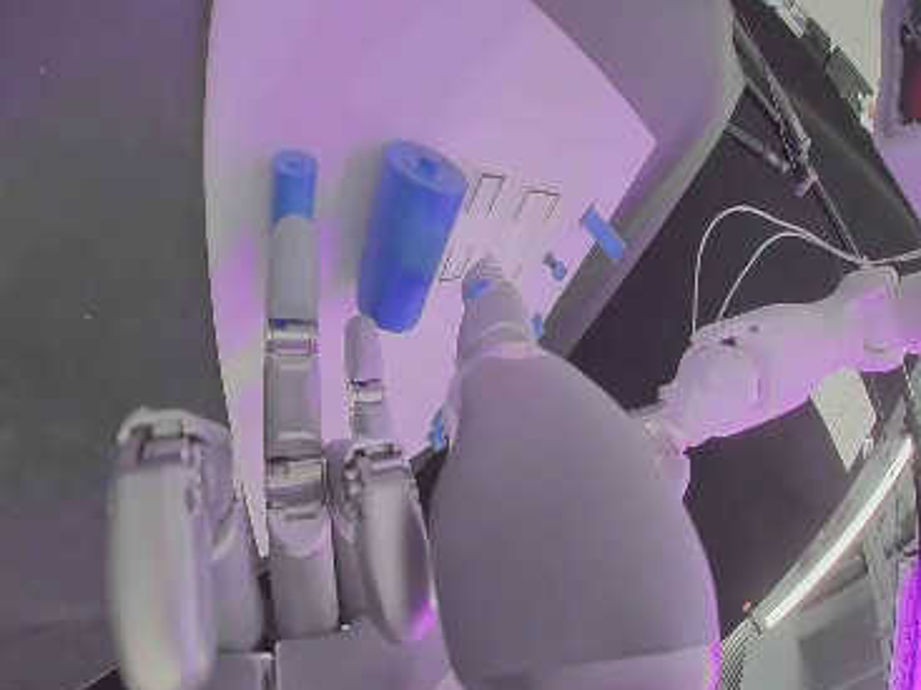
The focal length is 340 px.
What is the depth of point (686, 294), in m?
0.63
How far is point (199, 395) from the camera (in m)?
0.13
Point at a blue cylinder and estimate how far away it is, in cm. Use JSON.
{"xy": [422, 191], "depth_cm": 10.5}
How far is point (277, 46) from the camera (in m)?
0.07
